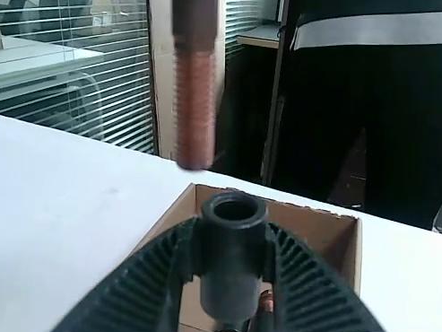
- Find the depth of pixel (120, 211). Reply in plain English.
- Roughly 424 millimeters from the viewpoint.
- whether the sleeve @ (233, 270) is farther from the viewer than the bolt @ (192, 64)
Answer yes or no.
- yes
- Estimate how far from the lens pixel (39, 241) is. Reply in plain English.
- The camera is 373 millimeters from pixel (39, 241).
